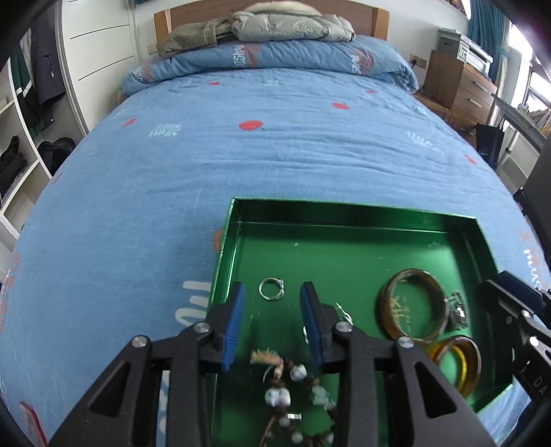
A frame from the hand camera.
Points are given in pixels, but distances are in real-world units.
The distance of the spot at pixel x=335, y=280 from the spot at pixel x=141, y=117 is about 612 mm.
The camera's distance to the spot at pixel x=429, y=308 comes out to 151 mm.
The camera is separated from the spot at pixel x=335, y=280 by 174 mm.
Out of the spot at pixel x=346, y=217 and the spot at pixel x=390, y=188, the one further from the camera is the spot at pixel x=390, y=188.
